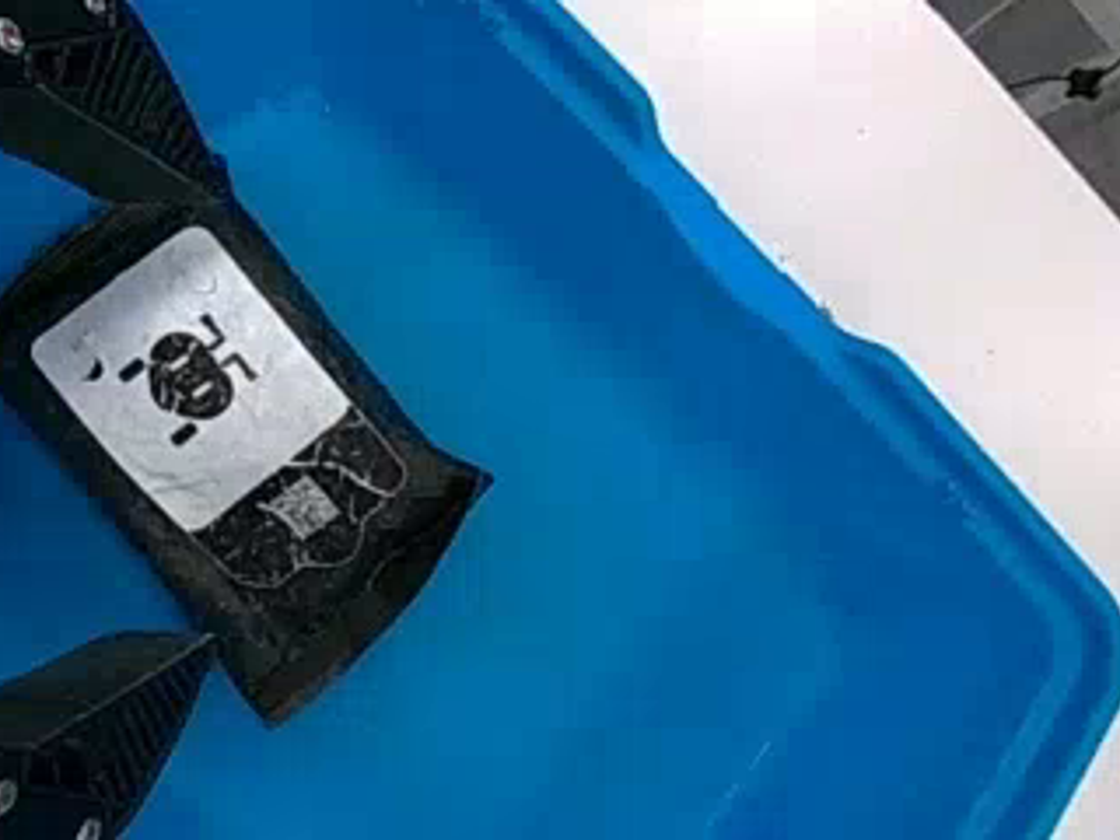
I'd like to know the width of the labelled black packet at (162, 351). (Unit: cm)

7.7

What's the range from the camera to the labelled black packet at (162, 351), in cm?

20.2

